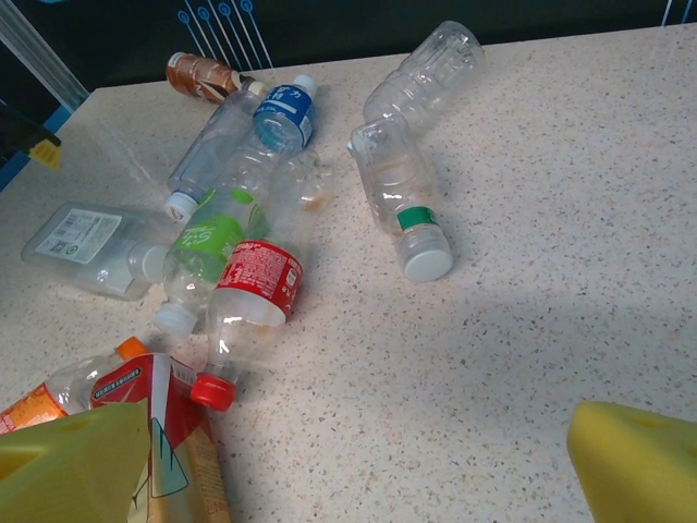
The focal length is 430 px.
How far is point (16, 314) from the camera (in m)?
0.47
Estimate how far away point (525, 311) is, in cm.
31.6
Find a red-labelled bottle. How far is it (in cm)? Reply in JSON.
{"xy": [252, 289], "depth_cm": 32.2}
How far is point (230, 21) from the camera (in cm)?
60.4
